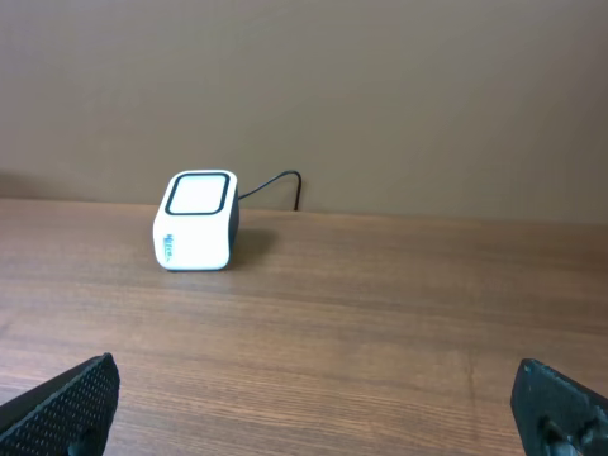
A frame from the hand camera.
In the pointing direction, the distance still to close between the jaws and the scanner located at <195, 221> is 36.7 centimeters.
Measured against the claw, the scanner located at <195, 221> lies left.
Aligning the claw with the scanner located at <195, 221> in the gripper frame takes 14.2 centimeters left and 12.2 centimeters down.
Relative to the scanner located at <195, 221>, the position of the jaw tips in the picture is lower.
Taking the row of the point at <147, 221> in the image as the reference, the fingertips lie below it.
